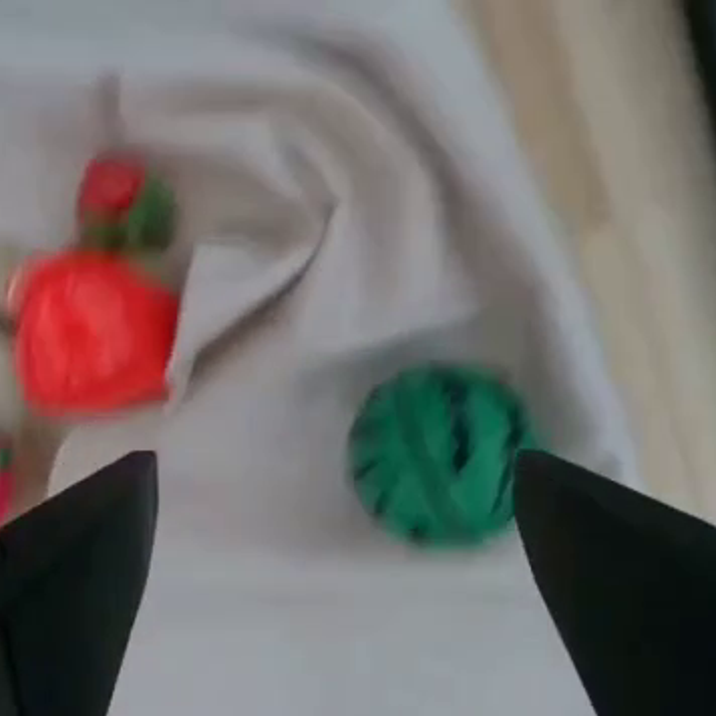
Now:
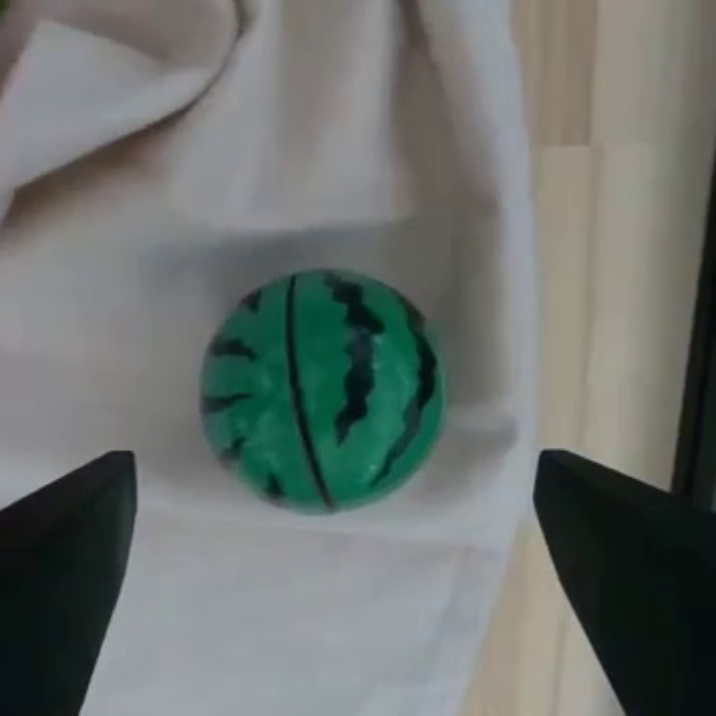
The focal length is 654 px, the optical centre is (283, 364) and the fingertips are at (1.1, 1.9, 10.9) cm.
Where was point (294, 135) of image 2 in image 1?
[378, 271]
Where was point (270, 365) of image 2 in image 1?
[392, 434]
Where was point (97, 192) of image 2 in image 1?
[253, 342]
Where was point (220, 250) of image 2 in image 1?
[344, 364]
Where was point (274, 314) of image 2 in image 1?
[390, 398]
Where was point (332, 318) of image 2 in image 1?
[435, 392]
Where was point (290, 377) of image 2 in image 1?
[408, 438]
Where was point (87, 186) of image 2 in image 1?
[246, 339]
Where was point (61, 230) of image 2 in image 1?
[232, 375]
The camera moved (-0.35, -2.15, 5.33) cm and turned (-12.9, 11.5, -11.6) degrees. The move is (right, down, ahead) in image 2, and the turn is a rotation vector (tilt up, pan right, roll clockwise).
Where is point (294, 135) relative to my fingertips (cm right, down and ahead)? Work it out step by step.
In image 1: (378, 271)
Lens distortion: small
Corrected for the turn = (378, 271) rotated by (12.9, -11.5, 11.6) degrees = (281, 125)
Shift in x = 281 - 294 = -13 px
Pixels from centre = 281 - 283 = -2 px
Depth = (focal length * move right - pixels from centre * move ahead) / shift = (654 * (-0.35) - (-2) * 5.33) / (-13) = (-228.9 - (-10.66)) / (-13) = -218.24 / (-13) = 16.8 cm
Right of the camera = (x - centre x) * depth / focal length = (294 - 283) * 16.8 / 654 = 0.3 cm
Down from the camera = (y - centre y) * depth / focal length = (135 - 364) * 16.8 / 654 = -5.9 cm
Offset = (right, down, depth) - fingertips = (0.3, -5.9, 16.8) - (1.1, 1.9, 10.9) = (-0.8, -7.8, 5.9) cm
Between the fingers? no
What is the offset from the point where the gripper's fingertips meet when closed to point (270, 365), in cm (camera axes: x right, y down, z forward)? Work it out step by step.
In image 1: (392, 434)
Lens distortion: small
Corrected for the turn = (392, 434) rotated by (12.9, -11.5, 11.6) degrees = (259, 294)
Shift in y = 294 - 365 = -71 px
Pixels from centre = 294 - 364 = -70 px
Depth = (focal length * move down - pixels from centre * move ahead) / shift = (654 * (-2.15) - (-70) * 5.33) / (-71) = (-1406.1 - (-373.1)) / (-71) = -1033 / (-71) = 14.5 cm
Right of the camera = (x - centre x) * depth / focal length = (270 - 283) * 14.5 / 654 = -0.3 cm
Down from the camera = (y - centre y) * depth / focal length = (365 - 364) * 14.5 / 654 = 0.0 cm
Offset = (right, down, depth) - fingertips = (-0.3, 0.0, 14.5) - (1.1, 1.9, 10.9) = (-1.4, -1.9, 3.6) cm
Between the fingers? no
